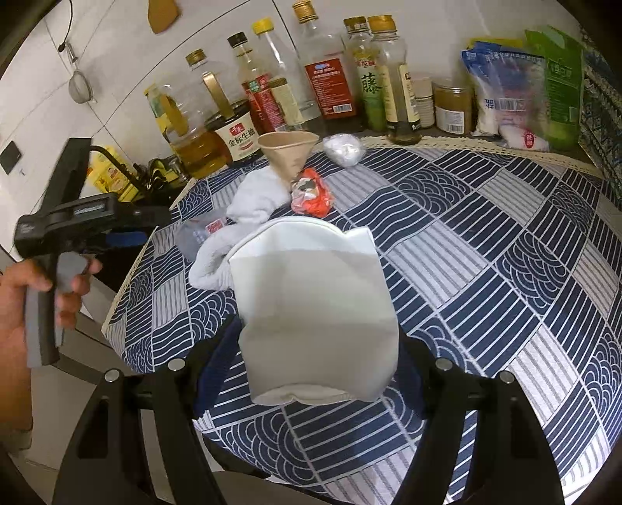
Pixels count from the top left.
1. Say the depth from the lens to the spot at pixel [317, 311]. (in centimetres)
About 9.2cm.
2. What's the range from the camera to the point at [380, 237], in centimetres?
About 23.5cm.
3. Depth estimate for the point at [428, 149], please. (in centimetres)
About 28.9cm.
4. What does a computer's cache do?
It keeps frequently used data close at hand so it can be accessed faster.
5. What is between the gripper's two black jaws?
A white, fabric-like object
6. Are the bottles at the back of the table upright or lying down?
Upright
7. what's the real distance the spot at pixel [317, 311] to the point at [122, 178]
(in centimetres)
About 91.2cm.
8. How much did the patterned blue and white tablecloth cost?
The photo can't show what the tablecloth cost.
